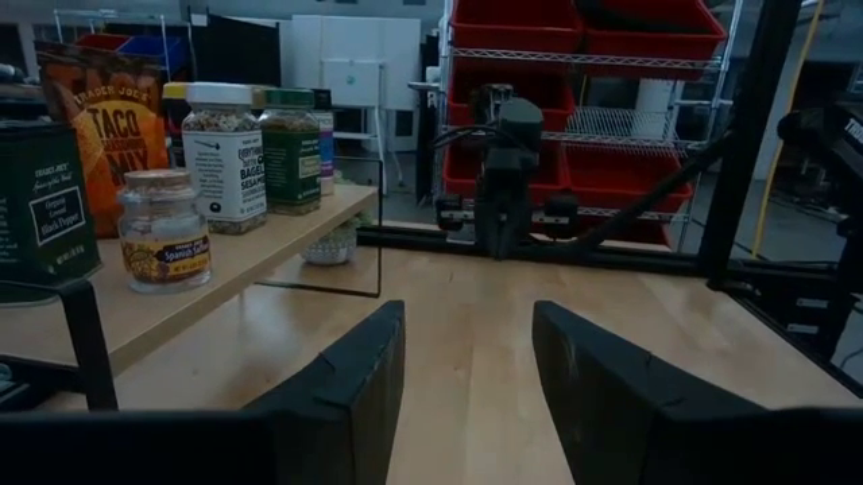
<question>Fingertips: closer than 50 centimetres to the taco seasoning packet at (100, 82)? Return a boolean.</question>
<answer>true</answer>
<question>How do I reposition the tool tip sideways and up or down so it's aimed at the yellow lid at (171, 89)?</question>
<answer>left: 22 centimetres; up: 6 centimetres</answer>
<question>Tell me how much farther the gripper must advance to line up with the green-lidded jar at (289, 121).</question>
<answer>27 centimetres</answer>
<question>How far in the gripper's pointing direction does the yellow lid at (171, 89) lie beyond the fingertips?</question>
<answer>27 centimetres</answer>
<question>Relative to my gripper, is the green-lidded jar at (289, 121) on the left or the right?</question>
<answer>left</answer>
